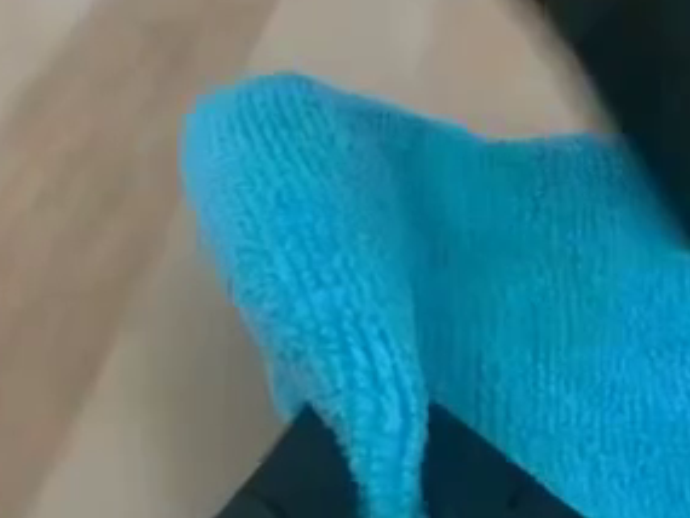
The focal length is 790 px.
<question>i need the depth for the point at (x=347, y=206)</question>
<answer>around 4.5 inches</answer>
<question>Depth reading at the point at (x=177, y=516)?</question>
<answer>around 5.0 inches</answer>
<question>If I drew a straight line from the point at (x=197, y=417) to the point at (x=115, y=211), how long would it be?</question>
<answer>around 2.1 inches</answer>
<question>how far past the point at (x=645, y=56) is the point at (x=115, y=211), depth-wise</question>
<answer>around 2.7 inches</answer>
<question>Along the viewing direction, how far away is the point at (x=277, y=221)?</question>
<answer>around 4.3 inches</answer>
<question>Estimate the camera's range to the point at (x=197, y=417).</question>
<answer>around 5.4 inches</answer>
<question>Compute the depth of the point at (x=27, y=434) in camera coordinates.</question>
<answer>around 5.1 inches</answer>
